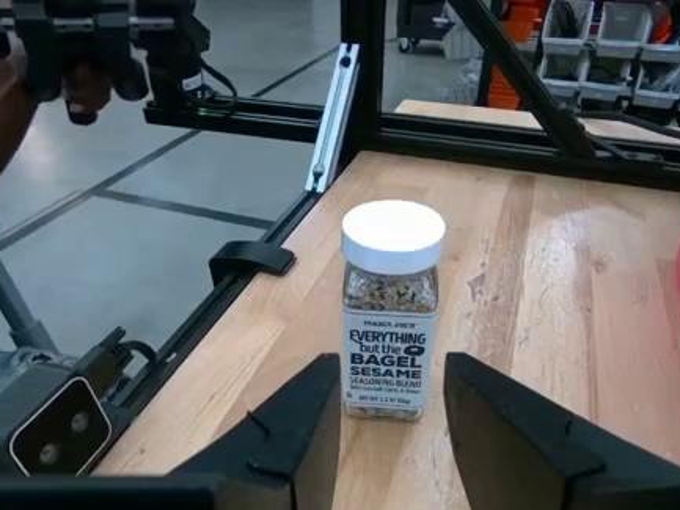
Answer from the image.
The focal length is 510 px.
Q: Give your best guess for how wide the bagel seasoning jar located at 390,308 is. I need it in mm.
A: 42 millimetres
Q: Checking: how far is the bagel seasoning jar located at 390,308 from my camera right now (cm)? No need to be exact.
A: 22 centimetres
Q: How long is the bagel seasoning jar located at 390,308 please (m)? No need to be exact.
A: 0.11 metres
